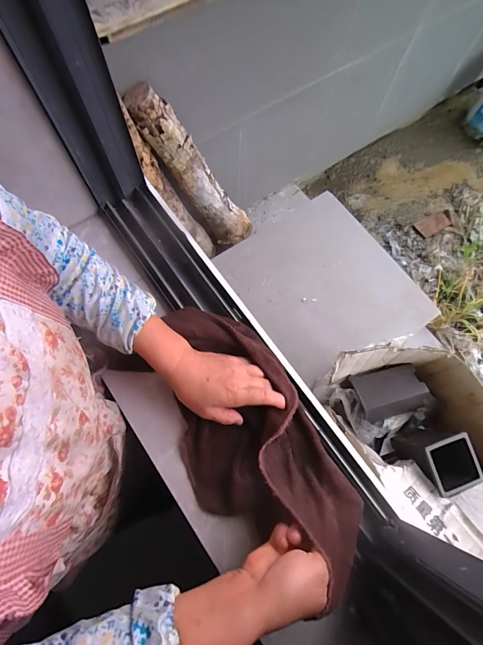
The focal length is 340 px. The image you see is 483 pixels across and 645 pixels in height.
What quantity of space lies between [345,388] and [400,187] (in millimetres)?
1399

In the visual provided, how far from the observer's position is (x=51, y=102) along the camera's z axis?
41.3 cm

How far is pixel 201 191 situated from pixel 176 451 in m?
0.968

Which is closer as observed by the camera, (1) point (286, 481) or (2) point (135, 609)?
(2) point (135, 609)

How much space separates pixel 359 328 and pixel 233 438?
71.3 centimetres

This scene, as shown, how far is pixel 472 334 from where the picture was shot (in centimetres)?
143.3

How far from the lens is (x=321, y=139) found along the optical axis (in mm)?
1497

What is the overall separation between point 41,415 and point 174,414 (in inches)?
10.16

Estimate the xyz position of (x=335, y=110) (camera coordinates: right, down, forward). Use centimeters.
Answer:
(38.3, -86.3, 137.2)

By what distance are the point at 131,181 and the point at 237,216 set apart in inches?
32.98

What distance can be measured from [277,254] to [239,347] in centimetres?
73.3

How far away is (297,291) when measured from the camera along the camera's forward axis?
3.622 feet

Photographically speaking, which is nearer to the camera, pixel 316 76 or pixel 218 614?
pixel 218 614

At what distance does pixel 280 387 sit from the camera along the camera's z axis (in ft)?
1.492

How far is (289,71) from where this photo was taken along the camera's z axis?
122.4cm

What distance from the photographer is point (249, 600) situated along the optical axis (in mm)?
301

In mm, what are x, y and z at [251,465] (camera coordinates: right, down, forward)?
(14, 194, 456)

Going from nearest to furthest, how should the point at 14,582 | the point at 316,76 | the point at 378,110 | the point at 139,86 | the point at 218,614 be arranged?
the point at 14,582 < the point at 218,614 < the point at 139,86 < the point at 316,76 < the point at 378,110

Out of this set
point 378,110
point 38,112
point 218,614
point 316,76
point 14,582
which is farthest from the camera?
point 378,110

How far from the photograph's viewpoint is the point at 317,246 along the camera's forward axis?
1.215 metres

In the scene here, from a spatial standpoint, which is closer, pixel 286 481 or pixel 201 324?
pixel 286 481

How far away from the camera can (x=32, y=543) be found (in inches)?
9.40

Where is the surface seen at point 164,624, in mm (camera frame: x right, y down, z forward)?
(-65, 254, 282)
